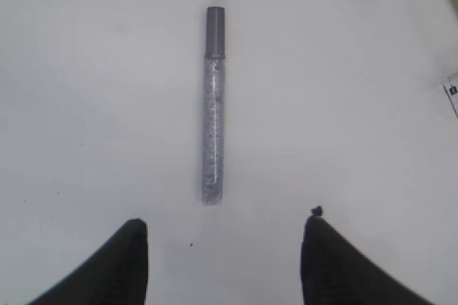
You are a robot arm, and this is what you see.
The silver glitter pen at <214, 56> sits 0.17 m from the gripper's fingertips.
